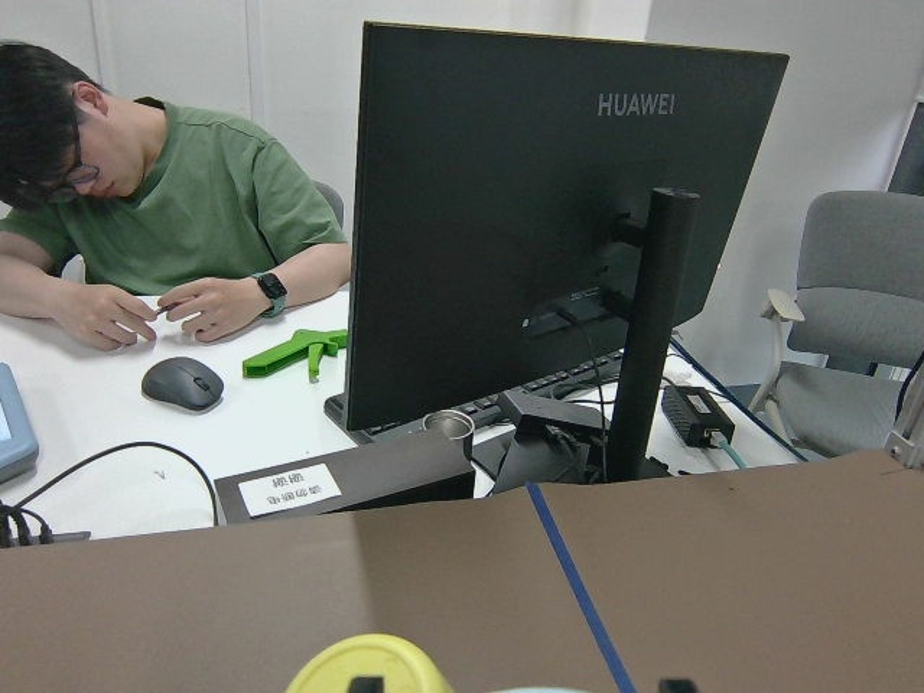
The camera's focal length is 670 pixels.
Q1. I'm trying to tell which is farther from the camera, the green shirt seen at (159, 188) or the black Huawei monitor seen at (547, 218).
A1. the green shirt

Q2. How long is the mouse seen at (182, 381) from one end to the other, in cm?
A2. about 9.4 cm

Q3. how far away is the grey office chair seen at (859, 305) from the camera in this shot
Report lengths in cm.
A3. about 169.8 cm

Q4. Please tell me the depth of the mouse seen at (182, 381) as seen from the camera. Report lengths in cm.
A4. about 81.3 cm

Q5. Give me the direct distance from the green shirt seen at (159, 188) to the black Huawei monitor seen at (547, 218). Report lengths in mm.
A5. about 841 mm

